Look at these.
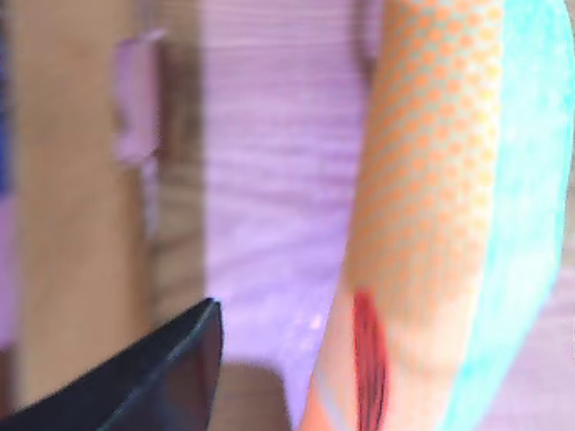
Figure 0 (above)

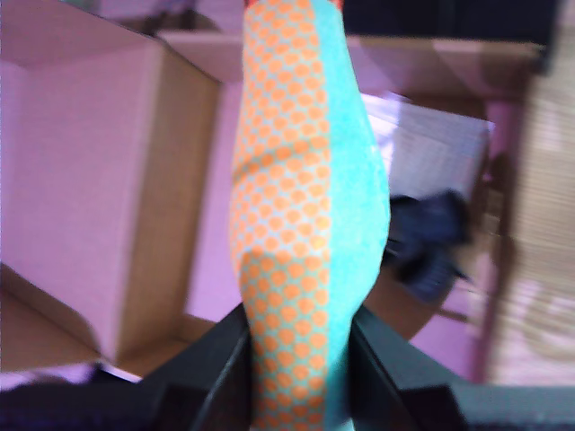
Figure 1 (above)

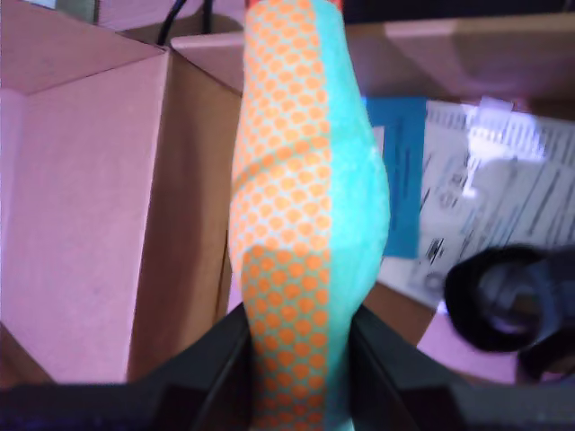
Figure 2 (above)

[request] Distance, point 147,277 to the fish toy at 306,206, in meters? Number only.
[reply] 0.120
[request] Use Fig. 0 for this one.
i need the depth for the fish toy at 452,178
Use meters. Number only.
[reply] 0.162
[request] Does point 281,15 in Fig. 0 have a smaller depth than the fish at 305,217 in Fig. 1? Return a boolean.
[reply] False
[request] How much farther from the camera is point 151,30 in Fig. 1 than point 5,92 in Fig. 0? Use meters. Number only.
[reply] 0.152
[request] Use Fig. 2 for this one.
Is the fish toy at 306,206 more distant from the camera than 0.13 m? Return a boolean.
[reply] False
